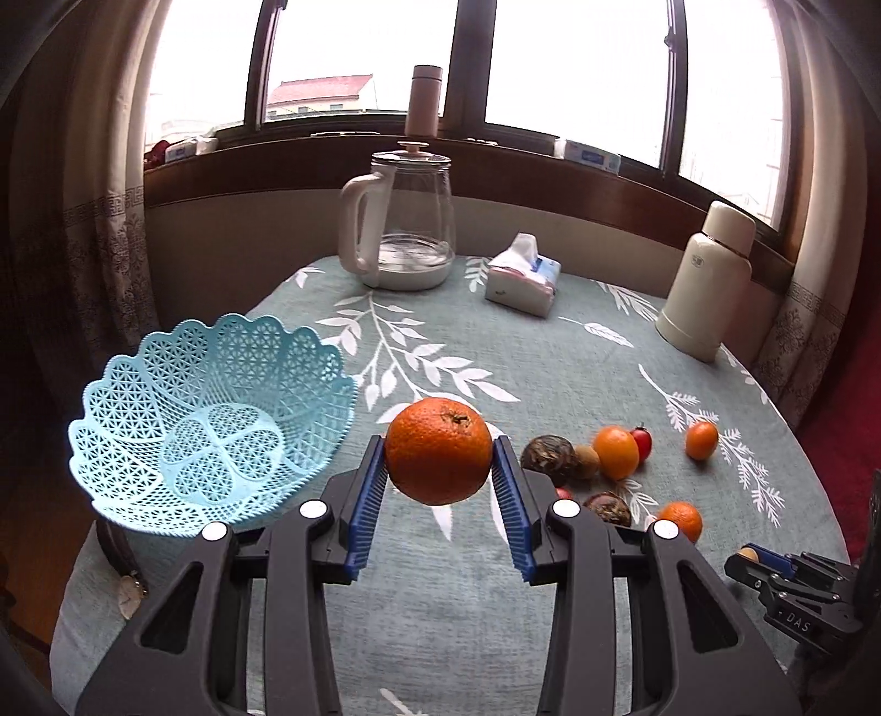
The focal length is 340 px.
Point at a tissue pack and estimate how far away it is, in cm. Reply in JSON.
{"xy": [521, 279], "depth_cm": 43.9}
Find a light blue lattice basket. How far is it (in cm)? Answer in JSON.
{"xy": [206, 426], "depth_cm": 22.0}
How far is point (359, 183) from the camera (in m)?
0.36
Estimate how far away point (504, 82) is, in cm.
59.2
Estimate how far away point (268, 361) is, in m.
0.27
